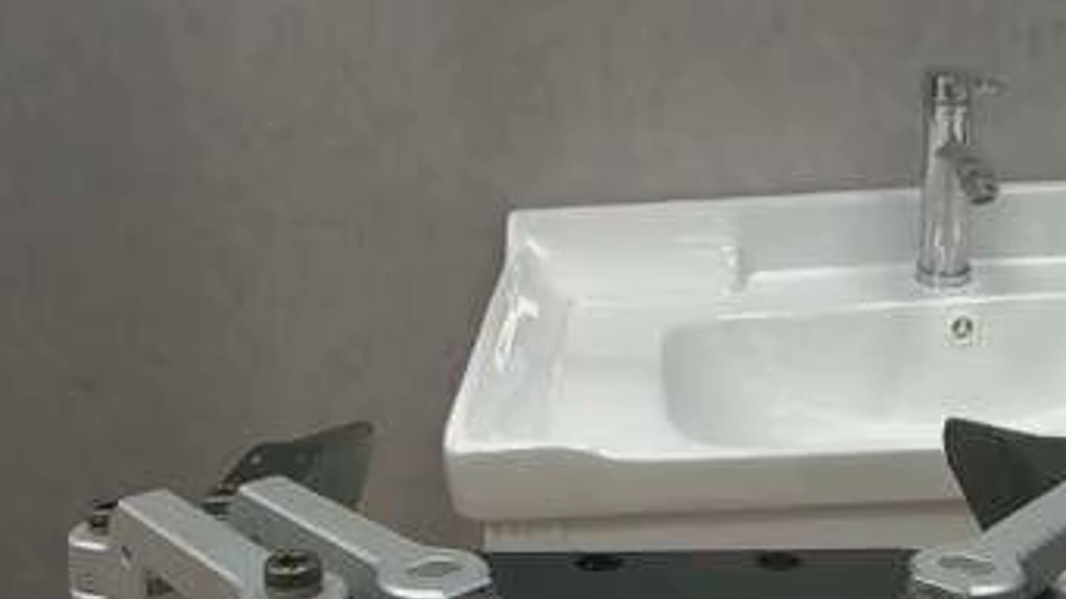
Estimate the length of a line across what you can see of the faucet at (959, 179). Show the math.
Actual size ~ 20.0 cm
Edge pixels: (956, 289), (963, 71)
Size in pixels = sqrt((963 - 956)**2 + (289 - 71)**2) = 218 px
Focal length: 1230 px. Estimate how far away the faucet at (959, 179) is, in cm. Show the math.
Distance = focal length * actual size / size in pixels = 1230 * 20.0 / 218 = 112.8 cm
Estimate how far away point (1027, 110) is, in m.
1.16
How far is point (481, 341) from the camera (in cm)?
90.2
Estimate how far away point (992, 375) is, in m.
1.06
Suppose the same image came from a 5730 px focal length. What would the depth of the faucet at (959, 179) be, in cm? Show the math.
Distance = focal length * actual size / size in pixels = 5730 * 20.0 / 218 = 525.7 cm
